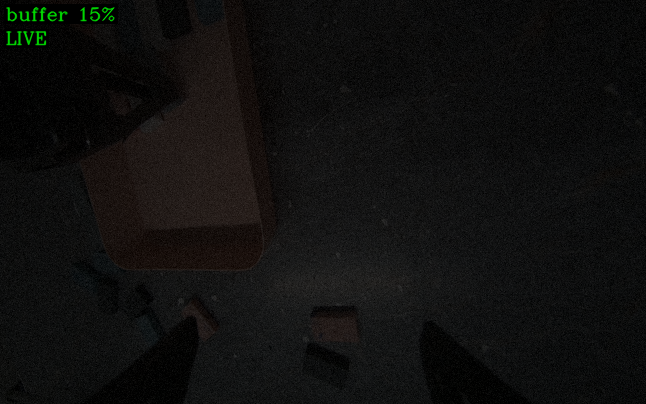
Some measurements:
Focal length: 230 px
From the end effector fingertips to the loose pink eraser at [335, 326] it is 13 centimetres.
